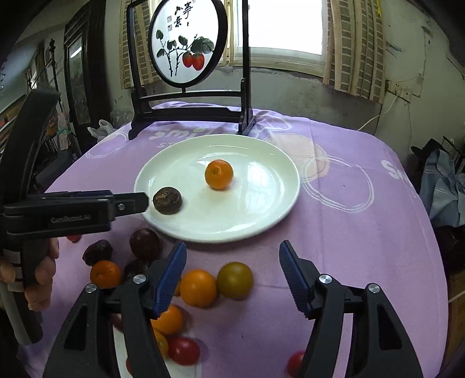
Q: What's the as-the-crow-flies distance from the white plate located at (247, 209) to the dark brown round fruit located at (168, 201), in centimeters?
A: 10.9 centimeters
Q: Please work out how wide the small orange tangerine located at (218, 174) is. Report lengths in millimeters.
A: 42 millimeters
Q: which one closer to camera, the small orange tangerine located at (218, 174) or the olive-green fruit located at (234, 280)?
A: The olive-green fruit
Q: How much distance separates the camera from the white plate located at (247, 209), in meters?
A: 0.247 meters
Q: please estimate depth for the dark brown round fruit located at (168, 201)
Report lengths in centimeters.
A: 22.9 centimeters
